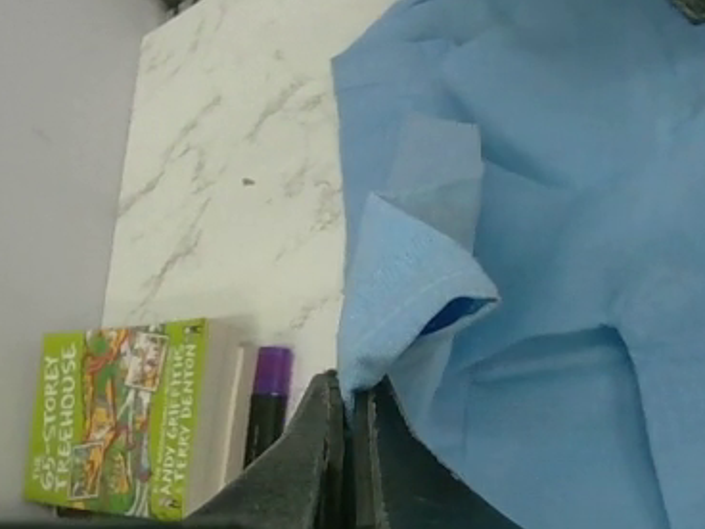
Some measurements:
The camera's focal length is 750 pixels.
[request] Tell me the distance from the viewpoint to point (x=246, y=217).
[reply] 578 mm.
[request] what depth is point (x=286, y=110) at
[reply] 588 mm.
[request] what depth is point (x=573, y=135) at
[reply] 405 mm.
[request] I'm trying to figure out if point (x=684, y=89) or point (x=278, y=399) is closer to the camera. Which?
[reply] Point (x=684, y=89).
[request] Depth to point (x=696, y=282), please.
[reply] 334 mm.
